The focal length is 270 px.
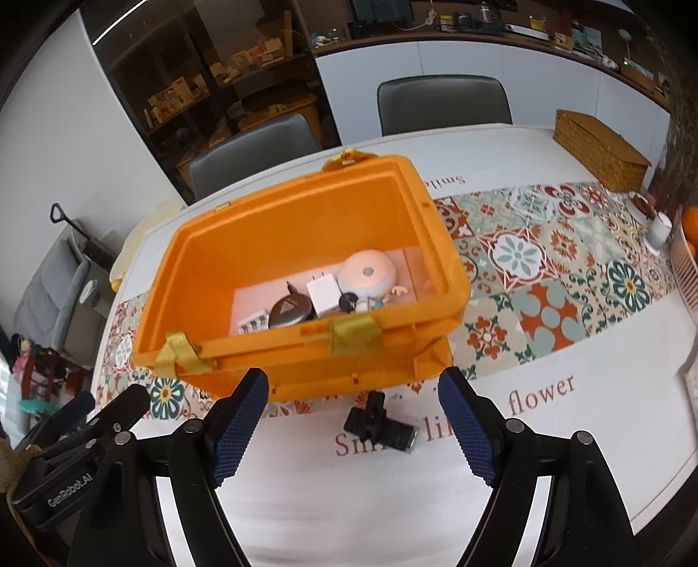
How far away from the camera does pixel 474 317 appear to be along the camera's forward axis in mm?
293

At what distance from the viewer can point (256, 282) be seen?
0.376 metres

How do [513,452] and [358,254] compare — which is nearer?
[513,452]

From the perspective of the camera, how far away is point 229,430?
0.250ft

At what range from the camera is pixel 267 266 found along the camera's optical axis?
1.157 ft

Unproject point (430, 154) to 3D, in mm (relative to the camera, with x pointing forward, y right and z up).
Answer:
(499, 165, 312)

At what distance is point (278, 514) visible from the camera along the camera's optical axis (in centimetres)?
21.7

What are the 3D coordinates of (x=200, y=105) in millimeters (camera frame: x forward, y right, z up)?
(856, -714, 911)

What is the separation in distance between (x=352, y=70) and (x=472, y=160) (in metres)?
0.666

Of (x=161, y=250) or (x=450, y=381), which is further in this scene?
(x=161, y=250)

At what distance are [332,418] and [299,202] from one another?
9.30 inches

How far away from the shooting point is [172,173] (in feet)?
3.329

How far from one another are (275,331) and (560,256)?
386 millimetres

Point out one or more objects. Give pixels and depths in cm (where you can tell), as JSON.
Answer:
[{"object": "wicker box", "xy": [602, 144]}, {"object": "dark round case", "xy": [290, 309], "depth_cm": 30.3}, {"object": "small white cup", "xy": [658, 231]}, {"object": "small figurine", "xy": [379, 301]}, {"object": "white plug adapter", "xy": [323, 292], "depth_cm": 31.5}, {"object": "orange plastic bin", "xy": [301, 218], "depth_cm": 29.3}]

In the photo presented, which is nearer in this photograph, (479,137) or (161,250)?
(479,137)

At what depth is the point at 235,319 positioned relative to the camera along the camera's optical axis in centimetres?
35.6

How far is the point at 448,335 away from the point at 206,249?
317 millimetres

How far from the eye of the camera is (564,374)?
226 mm
